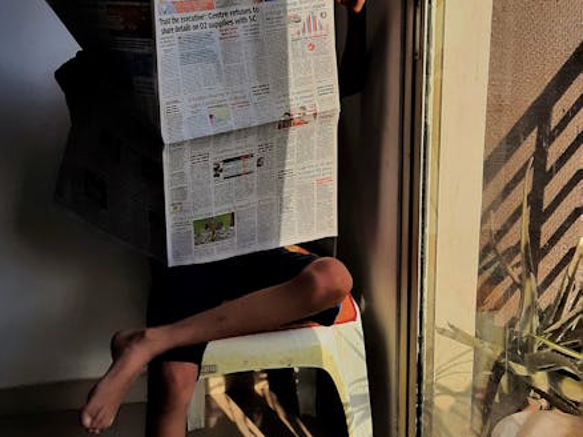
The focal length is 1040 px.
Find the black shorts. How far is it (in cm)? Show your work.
Position in the image: (218, 289)
Edges: (147, 312), (316, 259)
Size in the image = √((316 − 147)² + (312 − 259)²) = 177 px
True size ≈ 33.7 cm
Depth = focal length × true size ÷ size in the image = 1040 × 33.7 ÷ 177 = 198.0 cm
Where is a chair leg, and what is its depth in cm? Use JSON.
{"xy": [357, 431], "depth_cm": 201.4}
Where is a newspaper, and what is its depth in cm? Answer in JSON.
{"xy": [202, 104], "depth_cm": 179.2}
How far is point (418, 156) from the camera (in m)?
1.900
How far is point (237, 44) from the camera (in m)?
1.824
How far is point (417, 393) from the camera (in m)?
1.998
